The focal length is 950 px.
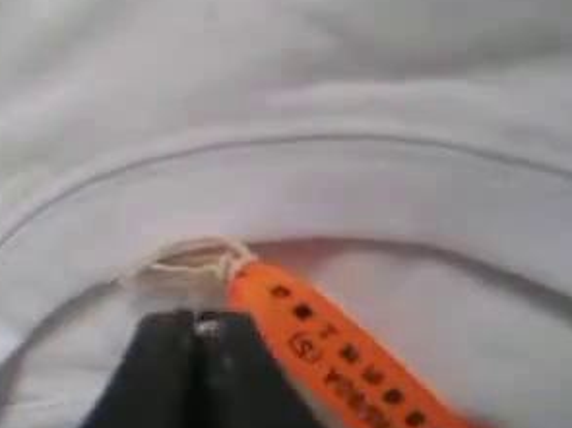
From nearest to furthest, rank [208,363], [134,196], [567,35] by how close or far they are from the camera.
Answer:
[208,363] < [567,35] < [134,196]

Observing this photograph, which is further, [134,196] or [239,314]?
[134,196]

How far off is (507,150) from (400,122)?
16 mm

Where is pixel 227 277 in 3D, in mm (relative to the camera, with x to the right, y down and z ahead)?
(-10, 11, 164)

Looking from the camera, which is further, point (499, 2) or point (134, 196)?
point (134, 196)

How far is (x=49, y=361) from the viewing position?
0.198 meters

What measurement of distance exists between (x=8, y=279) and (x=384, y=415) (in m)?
0.081

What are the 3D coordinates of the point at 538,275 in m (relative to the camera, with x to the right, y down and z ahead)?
(0.039, 0.009, 0.156)

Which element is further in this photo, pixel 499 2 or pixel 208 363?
pixel 499 2

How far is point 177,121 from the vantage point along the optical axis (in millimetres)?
167

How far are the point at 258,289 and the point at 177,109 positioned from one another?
0.114ft

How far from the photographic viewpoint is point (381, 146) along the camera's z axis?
0.512ft

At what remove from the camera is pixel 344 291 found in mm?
169

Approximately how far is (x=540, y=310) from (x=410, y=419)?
2.7 centimetres

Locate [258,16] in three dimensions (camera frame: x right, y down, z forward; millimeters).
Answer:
(-4, -32, 155)

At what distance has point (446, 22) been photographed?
0.146m

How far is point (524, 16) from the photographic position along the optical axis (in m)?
0.143

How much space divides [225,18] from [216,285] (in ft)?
0.158

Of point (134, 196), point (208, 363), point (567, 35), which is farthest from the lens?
point (134, 196)

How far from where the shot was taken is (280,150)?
0.162 m

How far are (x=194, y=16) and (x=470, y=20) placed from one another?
45 millimetres

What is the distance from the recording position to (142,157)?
17.1cm

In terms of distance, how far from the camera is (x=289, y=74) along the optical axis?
0.515 ft
